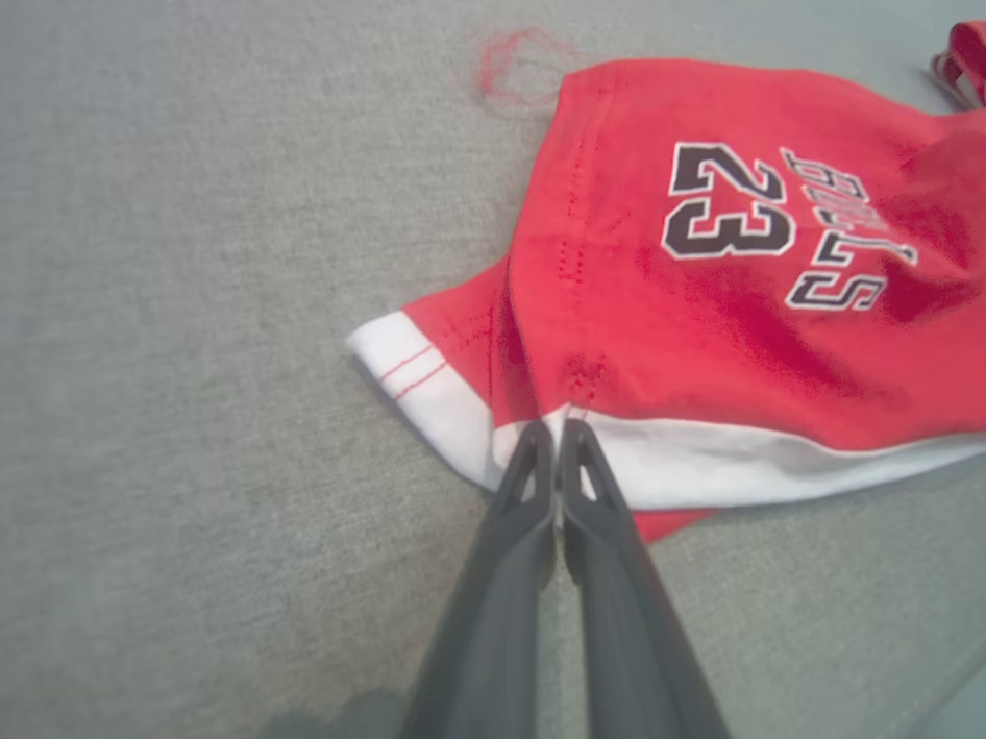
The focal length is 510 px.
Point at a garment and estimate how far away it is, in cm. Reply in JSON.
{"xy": [829, 282], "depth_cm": 13.7}
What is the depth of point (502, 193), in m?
0.160
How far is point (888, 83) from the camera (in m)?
0.331
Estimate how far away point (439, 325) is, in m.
0.125
